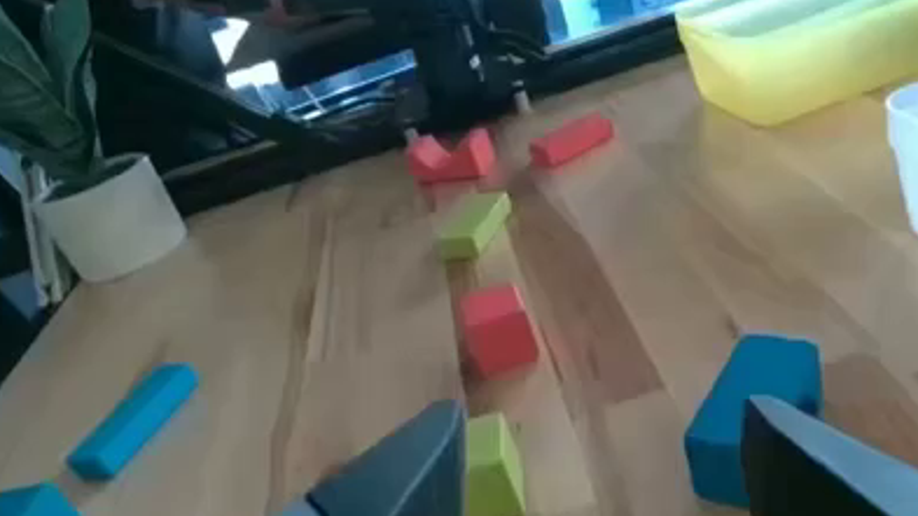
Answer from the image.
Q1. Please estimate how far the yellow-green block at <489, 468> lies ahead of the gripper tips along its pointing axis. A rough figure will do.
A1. ~14cm

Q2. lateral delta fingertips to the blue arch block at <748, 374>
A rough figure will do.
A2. right by 7cm

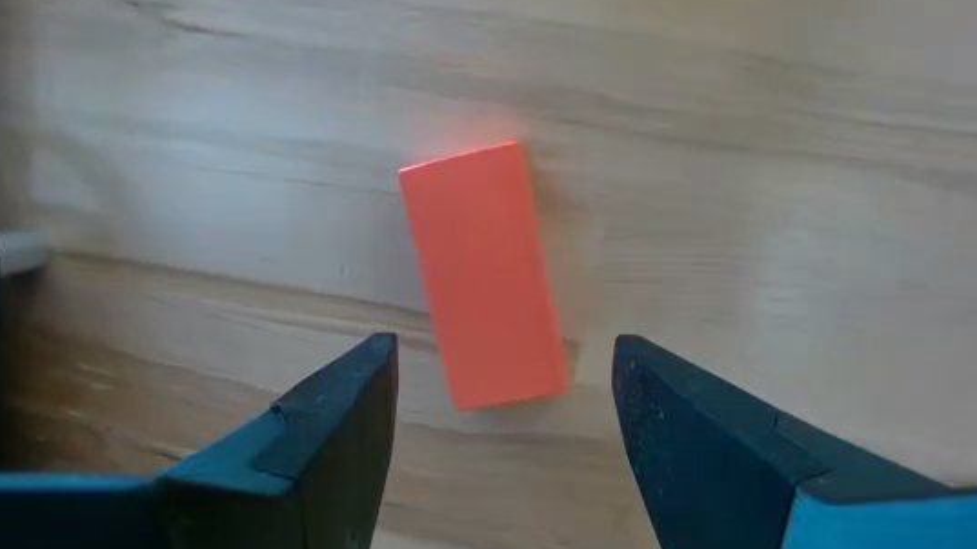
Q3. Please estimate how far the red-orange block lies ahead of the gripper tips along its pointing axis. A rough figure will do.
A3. ~3cm

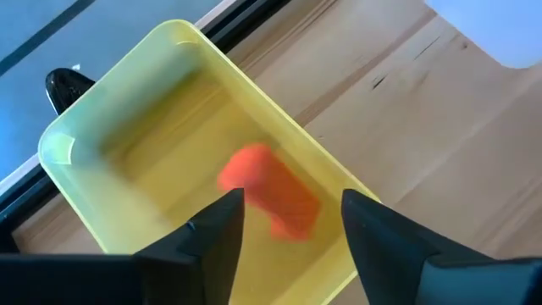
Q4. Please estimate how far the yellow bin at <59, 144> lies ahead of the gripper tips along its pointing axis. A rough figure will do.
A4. ~7cm

